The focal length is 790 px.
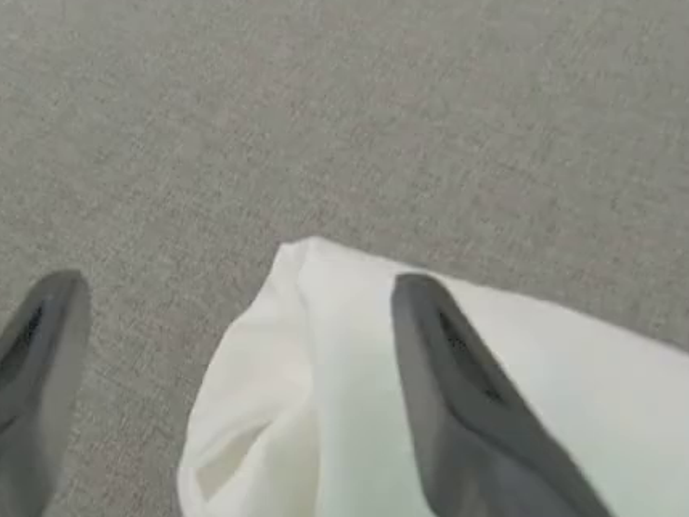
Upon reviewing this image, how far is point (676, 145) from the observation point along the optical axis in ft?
0.823

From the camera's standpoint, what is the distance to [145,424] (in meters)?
0.202

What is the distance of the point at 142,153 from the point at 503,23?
0.458 feet

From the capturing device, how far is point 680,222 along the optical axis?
0.234 metres

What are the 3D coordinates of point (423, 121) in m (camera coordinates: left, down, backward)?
(-0.025, -0.045, -0.260)

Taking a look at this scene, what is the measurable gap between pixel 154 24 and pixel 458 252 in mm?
157

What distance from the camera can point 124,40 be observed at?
0.962 feet

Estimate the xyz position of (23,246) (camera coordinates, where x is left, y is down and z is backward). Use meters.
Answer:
(0.099, -0.003, -0.235)

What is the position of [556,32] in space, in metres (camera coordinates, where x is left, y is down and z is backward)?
(-0.075, -0.080, -0.286)

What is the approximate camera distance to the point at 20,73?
0.285 m

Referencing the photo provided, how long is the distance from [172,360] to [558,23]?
0.184 m

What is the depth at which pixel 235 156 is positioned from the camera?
25.3 centimetres

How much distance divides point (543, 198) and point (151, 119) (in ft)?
0.428

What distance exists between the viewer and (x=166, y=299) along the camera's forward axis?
0.220 m

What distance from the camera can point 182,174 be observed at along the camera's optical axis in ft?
0.818

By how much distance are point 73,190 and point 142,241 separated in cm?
3.5

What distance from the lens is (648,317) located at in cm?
21.5
